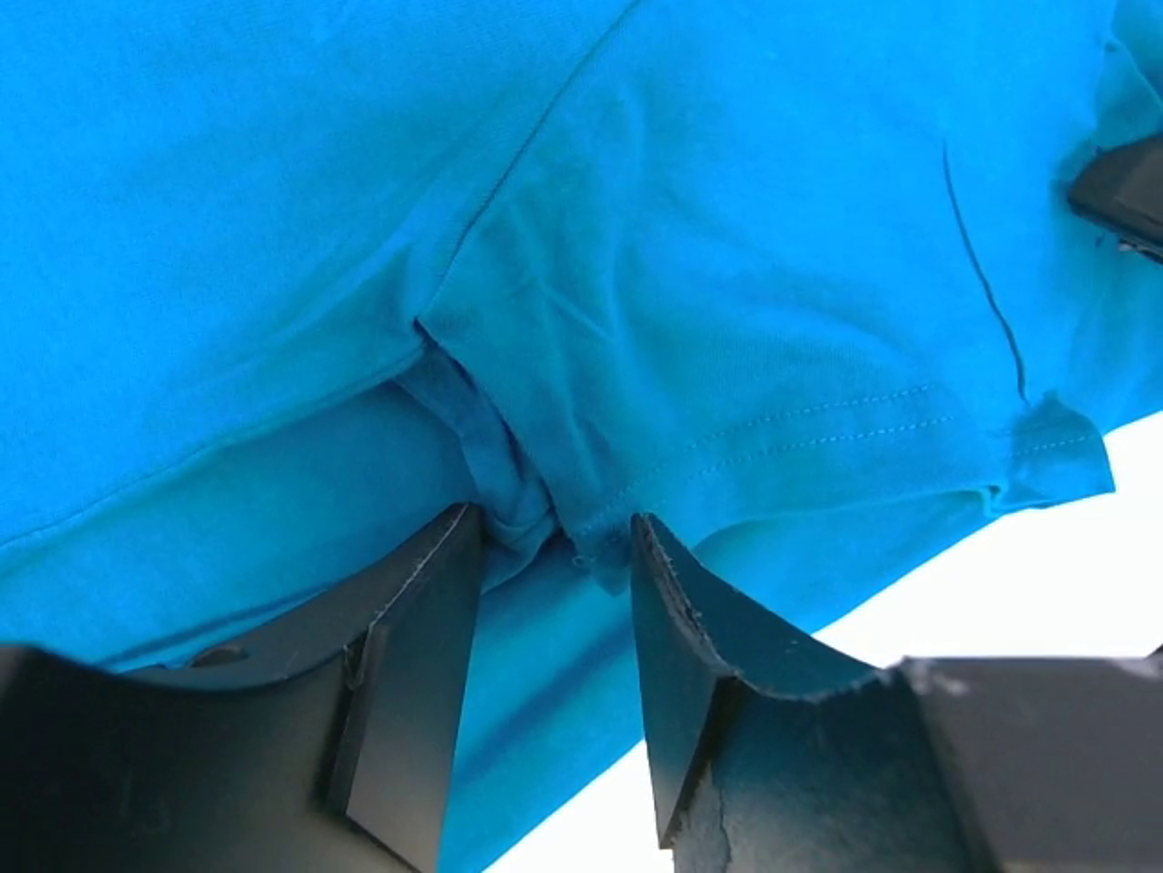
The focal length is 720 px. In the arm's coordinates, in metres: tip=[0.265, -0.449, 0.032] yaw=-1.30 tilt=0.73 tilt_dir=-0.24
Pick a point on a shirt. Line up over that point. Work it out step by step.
Shirt: at (725, 273)
Where the gripper would land: (553, 526)
Error right in the image ~ 0.042 m
Error up in the image ~ 0.051 m
Image right, in the arm's axes = (cos(yaw), sin(yaw)) = (cos(-1.30), sin(-1.30)) = (0.267, -0.964)
Image up, in the arm's axes = (-sin(yaw), cos(yaw)) = (0.964, 0.267)
Move = error right * image right + error up * image up = 0.042 * (0.267, -0.964) + 0.051 * (0.964, 0.267) = (0.060, -0.027) m
Goal = tip + move = (0.265, -0.449) + (0.060, -0.027) = (0.325, -0.476) m
Length of the move = sqrt(0.060**2 + (-0.027)**2) = 0.066 m
Already lined up (within 0.02 m)? 0.066 >= 0.02, so no
